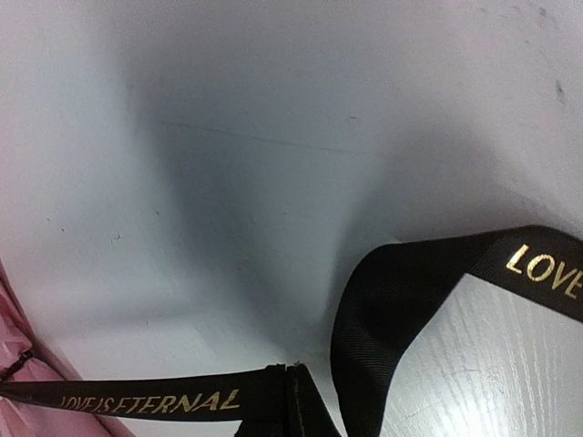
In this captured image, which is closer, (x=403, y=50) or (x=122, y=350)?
(x=403, y=50)

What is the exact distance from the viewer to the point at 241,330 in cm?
11.0

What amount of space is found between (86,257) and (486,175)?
6.19 inches

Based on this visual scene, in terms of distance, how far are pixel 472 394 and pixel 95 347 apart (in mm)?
195

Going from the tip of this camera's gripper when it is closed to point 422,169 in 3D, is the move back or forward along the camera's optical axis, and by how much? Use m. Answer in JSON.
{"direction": "back", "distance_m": 0.019}

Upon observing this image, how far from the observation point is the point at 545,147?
6.2 cm

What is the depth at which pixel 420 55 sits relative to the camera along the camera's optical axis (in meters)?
0.065

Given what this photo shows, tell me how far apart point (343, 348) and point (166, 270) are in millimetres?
70

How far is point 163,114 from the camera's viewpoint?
9.0 cm

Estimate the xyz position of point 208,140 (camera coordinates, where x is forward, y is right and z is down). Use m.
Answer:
(0.089, -0.023, -0.023)

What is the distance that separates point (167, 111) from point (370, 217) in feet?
0.225

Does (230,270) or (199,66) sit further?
(230,270)

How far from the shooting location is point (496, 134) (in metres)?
0.066

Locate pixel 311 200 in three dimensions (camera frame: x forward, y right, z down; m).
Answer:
(0.086, 0.008, -0.005)

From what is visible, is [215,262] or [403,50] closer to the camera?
[403,50]

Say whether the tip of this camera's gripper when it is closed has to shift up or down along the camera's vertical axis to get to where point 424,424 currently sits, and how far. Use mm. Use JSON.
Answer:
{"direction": "down", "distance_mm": 35}

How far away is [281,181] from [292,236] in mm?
16

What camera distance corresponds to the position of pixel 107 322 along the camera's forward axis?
0.138 m

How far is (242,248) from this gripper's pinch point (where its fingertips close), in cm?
4.5

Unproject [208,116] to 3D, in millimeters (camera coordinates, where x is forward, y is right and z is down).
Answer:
(87, -22, -30)

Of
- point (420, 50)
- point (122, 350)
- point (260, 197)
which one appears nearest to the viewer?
point (420, 50)

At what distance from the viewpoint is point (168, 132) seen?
3.62 inches

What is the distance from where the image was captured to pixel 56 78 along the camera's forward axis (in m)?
0.099

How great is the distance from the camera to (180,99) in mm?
87

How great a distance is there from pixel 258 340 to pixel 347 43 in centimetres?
10.1

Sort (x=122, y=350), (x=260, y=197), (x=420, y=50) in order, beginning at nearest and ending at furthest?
(x=420, y=50) < (x=260, y=197) < (x=122, y=350)

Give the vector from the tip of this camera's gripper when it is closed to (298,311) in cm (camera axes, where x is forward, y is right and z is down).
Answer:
(0.6, 0.2, -2.1)
